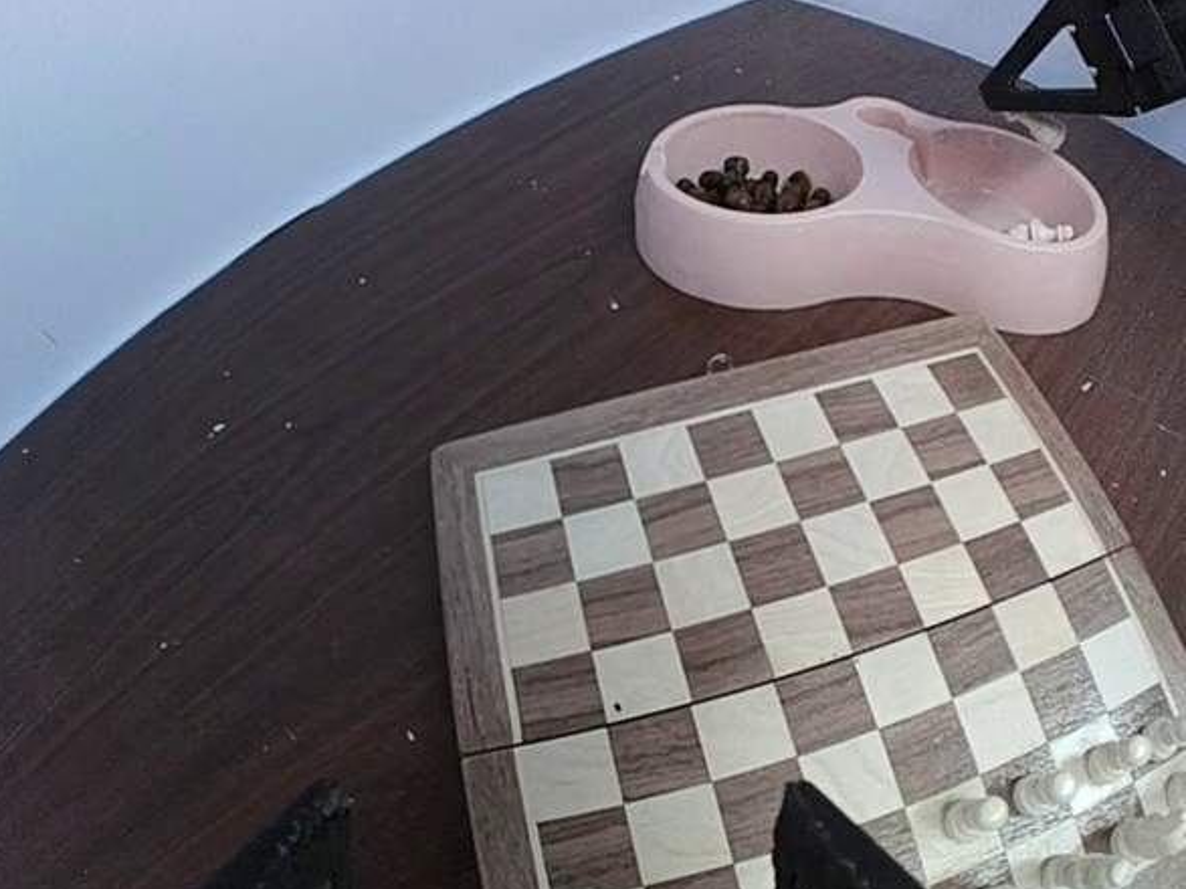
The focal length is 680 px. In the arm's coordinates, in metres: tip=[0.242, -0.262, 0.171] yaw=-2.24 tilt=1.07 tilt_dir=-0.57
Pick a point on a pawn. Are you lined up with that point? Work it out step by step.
Pawn: at (968, 817)
Where the gripper would land if lowered vertically: (632, 864)
Gap right in the image ≈ 0.111 m
Gap up in the image ≈ 0.000 m
Image right, in the arm's axes = (cos(yaw), sin(yaw)) = (cos(-2.24), sin(-2.24)) = (-0.620, -0.784)
Image up, in the arm's axes = (-sin(yaw), cos(yaw)) = (0.784, -0.620)
Move = gap right * image right + gap up * image up = 0.111 * (-0.620, -0.784) + 0.000 * (0.784, -0.620) = (-0.069, -0.087) m
Target = tip + move = (0.242, -0.262) + (-0.069, -0.087) = (0.173, -0.349) m
Distance to move = sqrt((-0.069)^2 + (-0.087)^2) = 0.111 m
Lined up (within 0.02 m)? 0.111 >= 0.02, so no
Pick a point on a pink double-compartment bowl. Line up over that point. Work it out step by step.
Pink double-compartment bowl: at (914, 245)
Where the gripper would land if lowered vertically: (632, 864)
Gap right in the image ≈ 0.172 m
Gap up in the image ≈ 0.275 m
Image right, in the arm's axes = (cos(yaw), sin(yaw)) = (cos(-2.24), sin(-2.24)) = (-0.620, -0.784)
Image up, in the arm's axes = (-sin(yaw), cos(yaw)) = (0.784, -0.620)
Move = gap right * image right + gap up * image up = 0.172 * (-0.620, -0.784) + 0.275 * (0.784, -0.620) = (0.109, -0.305) m
Target = tip + move = (0.242, -0.262) + (0.109, -0.305) = (0.351, -0.567) m
Distance to move = sqrt(0.109^2 + (-0.305)^2) = 0.324 m
Lined up before the move (within 0.02 m)? 0.324 >= 0.02, so no
